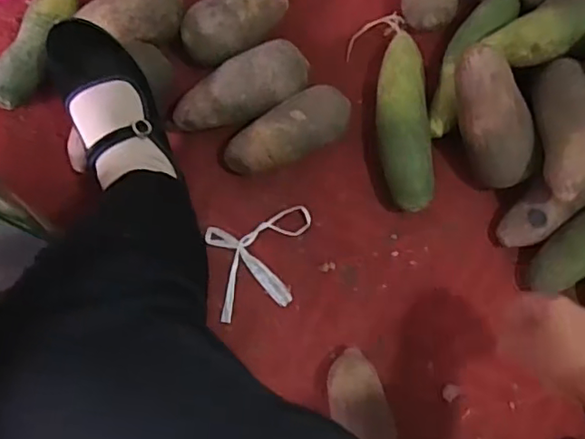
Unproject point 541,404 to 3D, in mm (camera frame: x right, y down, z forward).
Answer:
(272, 203, 642)

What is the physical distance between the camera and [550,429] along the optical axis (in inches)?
25.02

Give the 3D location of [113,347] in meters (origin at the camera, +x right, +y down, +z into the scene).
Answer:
(-0.088, 0.063, 0.283)

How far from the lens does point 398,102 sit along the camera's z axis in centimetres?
66.0

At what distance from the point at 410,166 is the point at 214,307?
272 mm

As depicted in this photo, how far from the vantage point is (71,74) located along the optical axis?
60.4cm

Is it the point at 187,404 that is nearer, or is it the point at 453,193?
the point at 187,404

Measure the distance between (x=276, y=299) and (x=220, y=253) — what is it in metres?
0.083

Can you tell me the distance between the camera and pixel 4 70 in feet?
2.225

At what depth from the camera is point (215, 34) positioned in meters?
0.678

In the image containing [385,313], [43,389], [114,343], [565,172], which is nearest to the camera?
[43,389]

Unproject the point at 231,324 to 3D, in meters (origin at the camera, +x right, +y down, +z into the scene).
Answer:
(-0.069, 0.119, 0.658)

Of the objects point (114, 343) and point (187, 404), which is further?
point (187, 404)

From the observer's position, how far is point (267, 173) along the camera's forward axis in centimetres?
68.5

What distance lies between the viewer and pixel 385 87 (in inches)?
26.77

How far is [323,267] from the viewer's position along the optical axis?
26.80 inches

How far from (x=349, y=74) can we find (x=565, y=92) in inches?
9.86

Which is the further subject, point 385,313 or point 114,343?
point 385,313

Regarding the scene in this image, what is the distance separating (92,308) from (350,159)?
47.6cm

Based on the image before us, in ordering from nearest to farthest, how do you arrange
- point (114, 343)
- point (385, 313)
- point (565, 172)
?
point (114, 343) → point (565, 172) → point (385, 313)

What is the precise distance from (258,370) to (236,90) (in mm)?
317

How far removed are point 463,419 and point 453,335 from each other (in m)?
0.091

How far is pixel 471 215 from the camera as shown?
2.281 ft
